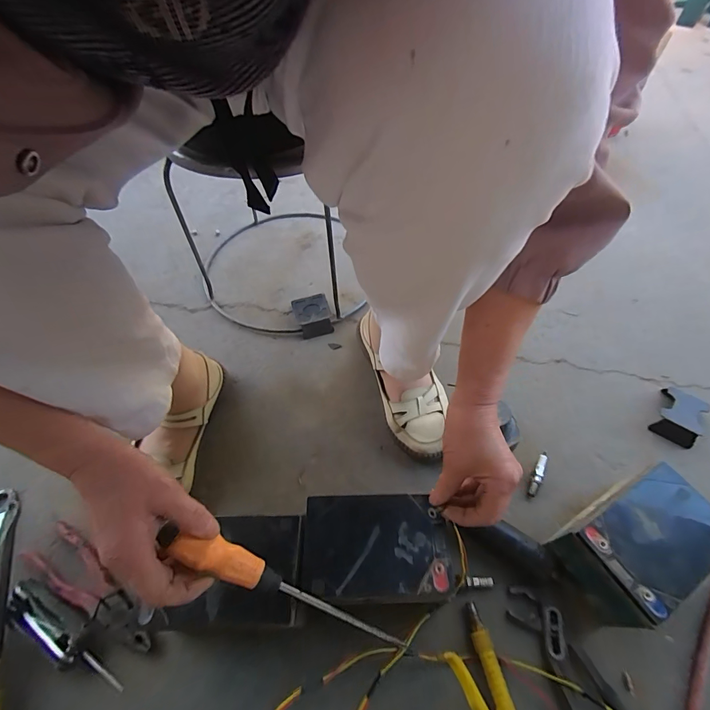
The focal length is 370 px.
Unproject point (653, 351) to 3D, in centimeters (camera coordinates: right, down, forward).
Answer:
(52.0, -0.4, 62.7)

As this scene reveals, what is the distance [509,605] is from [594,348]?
17.51 inches

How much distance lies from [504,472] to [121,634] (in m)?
0.45

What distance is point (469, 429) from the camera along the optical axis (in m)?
0.35

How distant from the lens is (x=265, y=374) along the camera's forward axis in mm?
610

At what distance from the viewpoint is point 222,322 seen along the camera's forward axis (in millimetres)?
675

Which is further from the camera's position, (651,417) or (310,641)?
(651,417)

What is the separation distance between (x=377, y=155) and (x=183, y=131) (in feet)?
0.99

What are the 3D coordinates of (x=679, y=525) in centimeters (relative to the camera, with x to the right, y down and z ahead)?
(34.0, 17.9, 37.1)

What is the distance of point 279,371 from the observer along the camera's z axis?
0.61 meters

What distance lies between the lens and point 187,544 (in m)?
0.31

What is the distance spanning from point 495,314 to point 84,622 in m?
0.55

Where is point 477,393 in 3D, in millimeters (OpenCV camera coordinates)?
(117, 38, 350)

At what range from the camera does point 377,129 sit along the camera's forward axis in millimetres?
144

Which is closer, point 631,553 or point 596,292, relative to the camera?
point 631,553

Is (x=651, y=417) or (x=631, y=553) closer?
(x=631, y=553)

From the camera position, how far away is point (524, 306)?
0.32m

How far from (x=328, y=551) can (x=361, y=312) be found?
40.9 cm

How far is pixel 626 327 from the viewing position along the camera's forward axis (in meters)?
0.67

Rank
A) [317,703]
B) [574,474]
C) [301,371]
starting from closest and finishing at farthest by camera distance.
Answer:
1. [317,703]
2. [574,474]
3. [301,371]

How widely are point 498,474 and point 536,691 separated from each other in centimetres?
25.3

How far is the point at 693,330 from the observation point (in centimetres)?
66.6

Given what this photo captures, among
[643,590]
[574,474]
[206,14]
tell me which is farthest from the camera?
[574,474]
